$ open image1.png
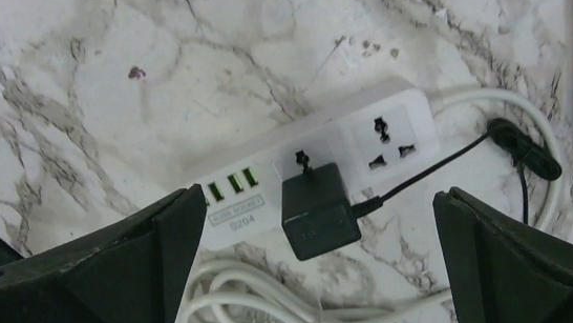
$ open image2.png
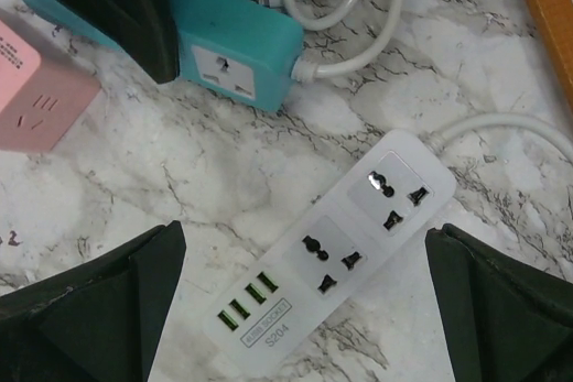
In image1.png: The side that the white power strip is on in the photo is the right.
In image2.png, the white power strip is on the right.
